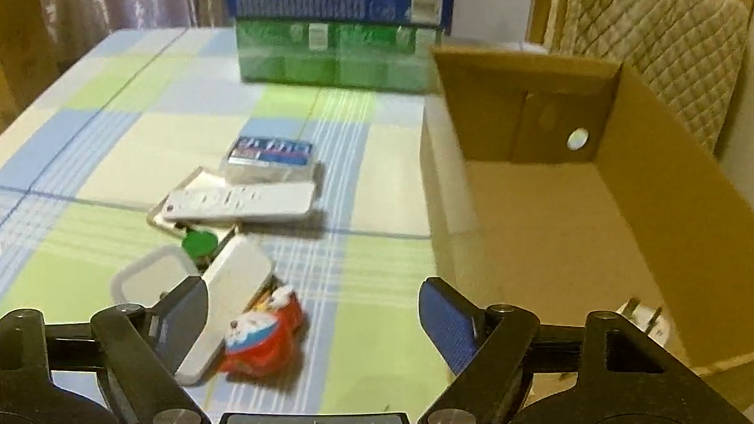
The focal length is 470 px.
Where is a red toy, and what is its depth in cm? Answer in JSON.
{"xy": [260, 346], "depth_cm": 27.5}
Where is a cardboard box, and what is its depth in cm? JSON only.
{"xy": [546, 227], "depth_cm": 39.8}
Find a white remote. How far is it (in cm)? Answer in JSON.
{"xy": [253, 202], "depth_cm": 40.4}
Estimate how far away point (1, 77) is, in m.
1.039
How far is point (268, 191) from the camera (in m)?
0.410
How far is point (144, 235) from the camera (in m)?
0.411
